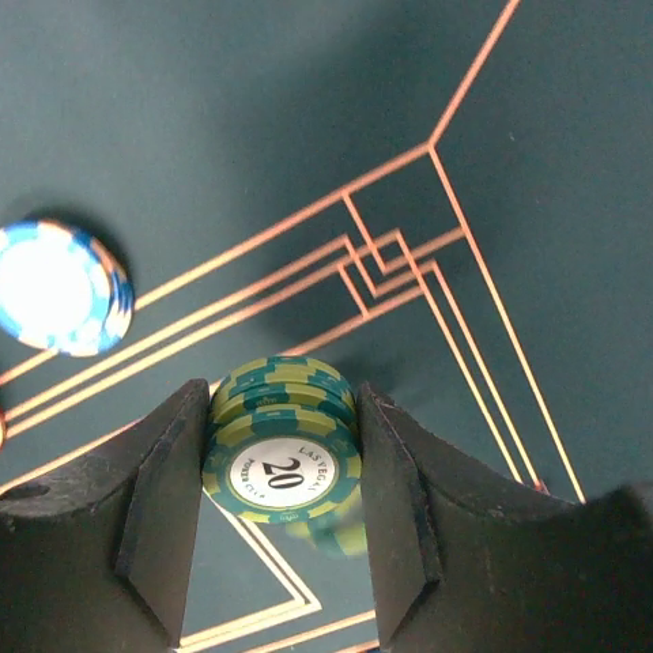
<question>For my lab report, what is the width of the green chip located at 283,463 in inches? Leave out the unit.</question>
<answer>1.5</answer>
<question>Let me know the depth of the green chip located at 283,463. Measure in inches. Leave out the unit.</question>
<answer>5.0</answer>
